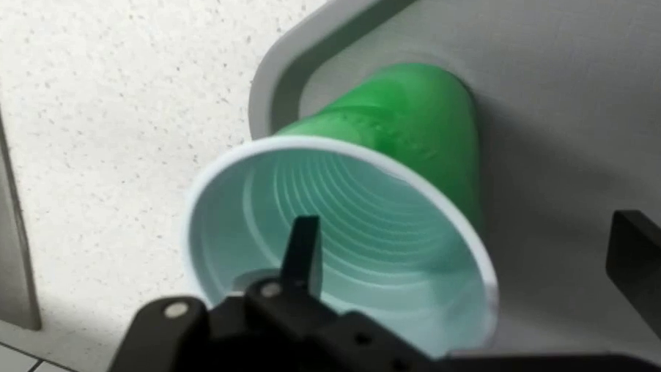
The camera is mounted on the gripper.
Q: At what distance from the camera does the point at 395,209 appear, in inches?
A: 8 in
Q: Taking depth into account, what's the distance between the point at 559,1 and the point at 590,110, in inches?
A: 2 in
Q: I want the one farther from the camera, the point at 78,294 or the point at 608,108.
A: the point at 78,294
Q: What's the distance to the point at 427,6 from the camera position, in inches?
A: 9 in
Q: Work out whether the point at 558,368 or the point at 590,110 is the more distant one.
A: the point at 590,110
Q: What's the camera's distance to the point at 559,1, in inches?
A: 8 in
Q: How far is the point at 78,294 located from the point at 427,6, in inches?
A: 13 in
